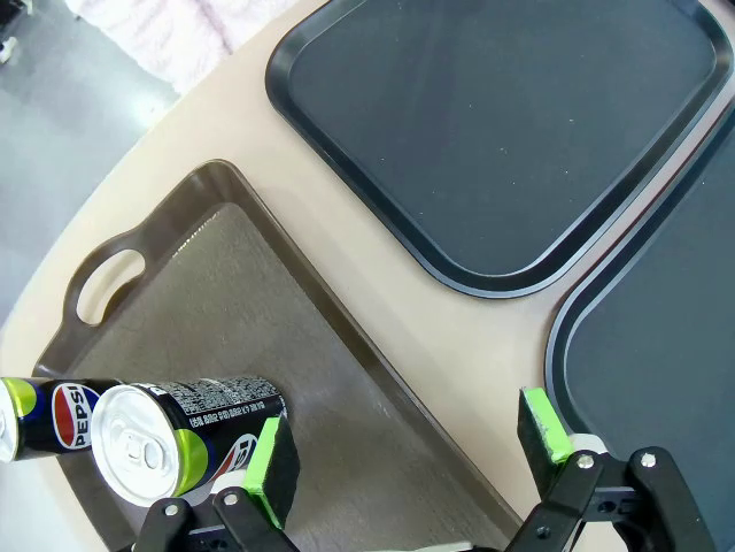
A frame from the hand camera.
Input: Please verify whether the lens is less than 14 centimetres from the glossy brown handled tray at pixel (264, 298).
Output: no
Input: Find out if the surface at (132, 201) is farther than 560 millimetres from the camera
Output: no
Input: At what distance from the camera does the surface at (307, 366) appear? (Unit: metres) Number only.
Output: 0.253
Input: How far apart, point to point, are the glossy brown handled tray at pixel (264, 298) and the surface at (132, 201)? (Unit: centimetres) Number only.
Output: 15.7
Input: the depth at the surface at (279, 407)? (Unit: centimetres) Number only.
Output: 24.1
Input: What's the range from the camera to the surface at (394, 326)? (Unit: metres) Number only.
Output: 0.249
